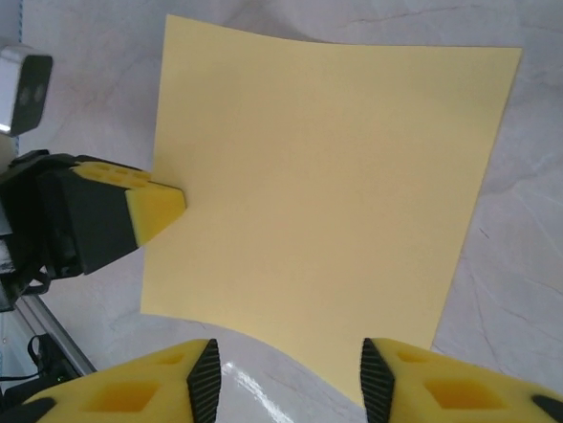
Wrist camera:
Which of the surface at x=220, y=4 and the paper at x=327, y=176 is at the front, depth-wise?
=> the paper at x=327, y=176
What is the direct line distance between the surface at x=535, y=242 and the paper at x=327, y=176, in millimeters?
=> 106 mm
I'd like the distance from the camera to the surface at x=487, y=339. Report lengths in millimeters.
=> 165 mm
